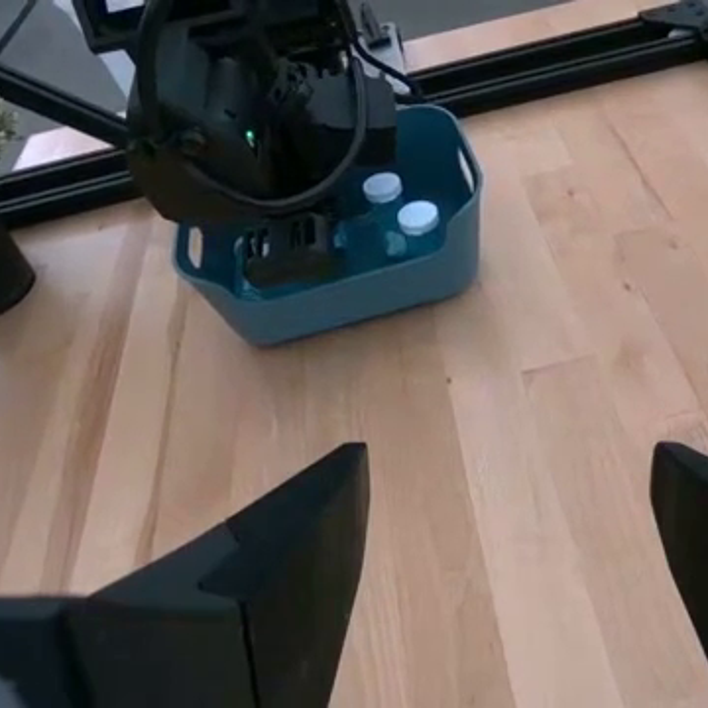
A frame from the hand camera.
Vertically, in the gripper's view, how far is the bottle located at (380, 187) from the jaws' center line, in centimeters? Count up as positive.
1.1
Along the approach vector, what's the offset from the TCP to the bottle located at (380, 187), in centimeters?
36.0
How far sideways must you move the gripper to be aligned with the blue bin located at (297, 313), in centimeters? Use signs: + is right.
-10.8
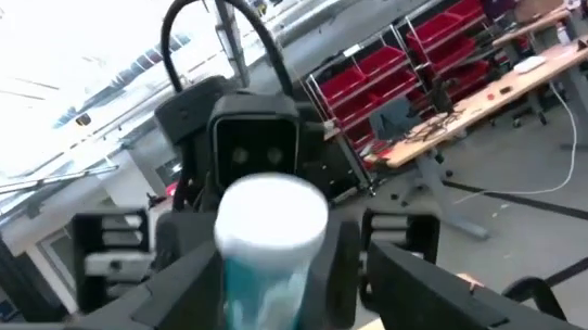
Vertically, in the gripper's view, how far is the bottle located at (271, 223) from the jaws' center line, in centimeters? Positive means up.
2.1
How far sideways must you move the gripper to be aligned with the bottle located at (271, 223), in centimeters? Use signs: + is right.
-0.8
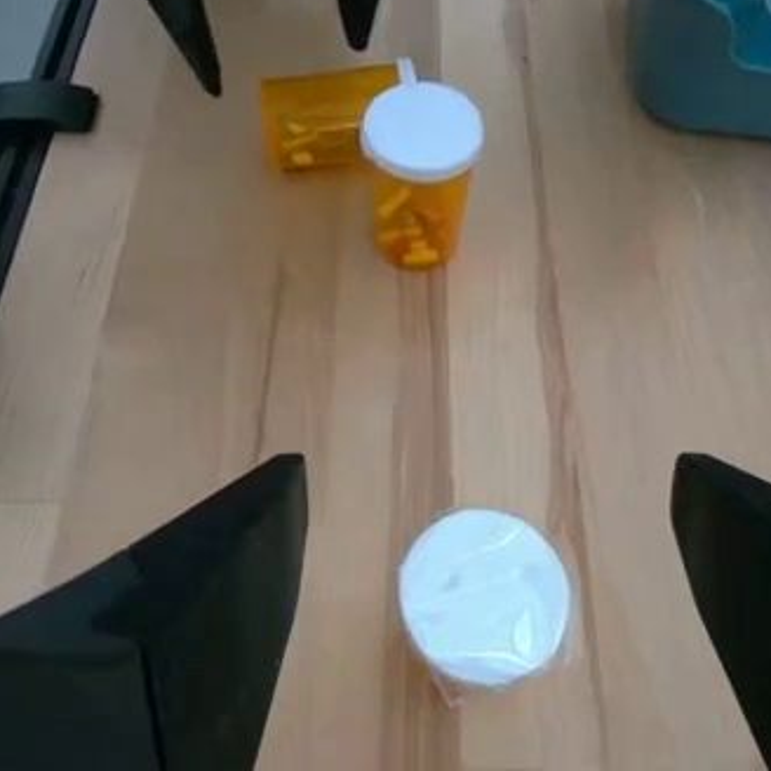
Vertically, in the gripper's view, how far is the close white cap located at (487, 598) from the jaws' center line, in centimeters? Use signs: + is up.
-7.4
